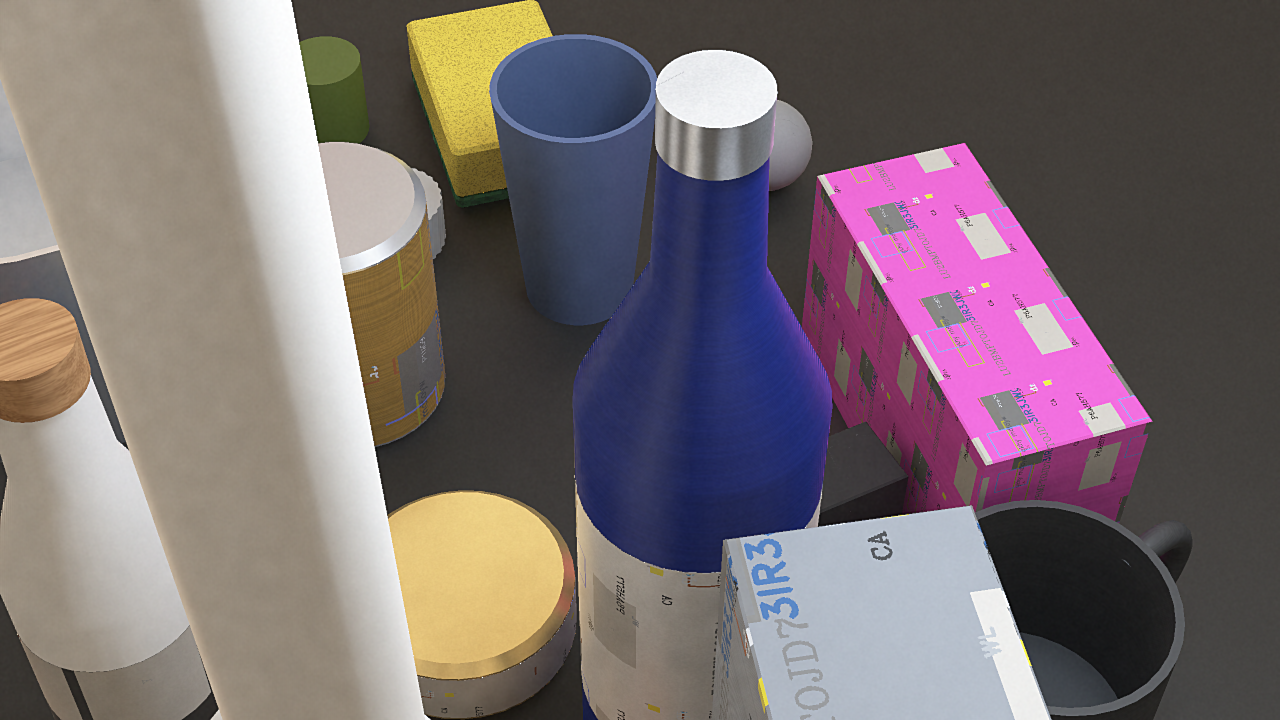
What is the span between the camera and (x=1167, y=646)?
0.622m

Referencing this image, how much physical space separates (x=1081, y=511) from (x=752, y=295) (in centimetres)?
20.7

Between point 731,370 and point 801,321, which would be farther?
point 801,321

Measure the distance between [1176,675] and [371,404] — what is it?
329 millimetres

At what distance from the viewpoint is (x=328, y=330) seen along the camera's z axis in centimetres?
34.6

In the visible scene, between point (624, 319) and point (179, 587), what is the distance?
15.8cm

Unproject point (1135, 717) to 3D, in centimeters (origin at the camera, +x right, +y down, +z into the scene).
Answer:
(16.2, 11.7, 60.4)

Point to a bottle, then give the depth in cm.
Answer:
[84,540], 52.9 cm

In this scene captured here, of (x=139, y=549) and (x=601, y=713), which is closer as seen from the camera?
(x=139, y=549)

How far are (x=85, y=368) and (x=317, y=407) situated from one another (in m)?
0.173

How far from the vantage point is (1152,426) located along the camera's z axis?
777mm

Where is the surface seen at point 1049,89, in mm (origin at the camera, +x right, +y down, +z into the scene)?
(205, -135, 924)

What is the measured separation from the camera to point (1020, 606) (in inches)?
27.18

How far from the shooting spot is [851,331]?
0.742 meters

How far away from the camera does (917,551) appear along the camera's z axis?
48.5cm

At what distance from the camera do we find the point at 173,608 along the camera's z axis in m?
0.558

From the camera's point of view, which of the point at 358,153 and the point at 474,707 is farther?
the point at 358,153

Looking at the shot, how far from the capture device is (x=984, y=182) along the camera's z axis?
735 millimetres

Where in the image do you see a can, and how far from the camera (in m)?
(482, 600), 0.674 m
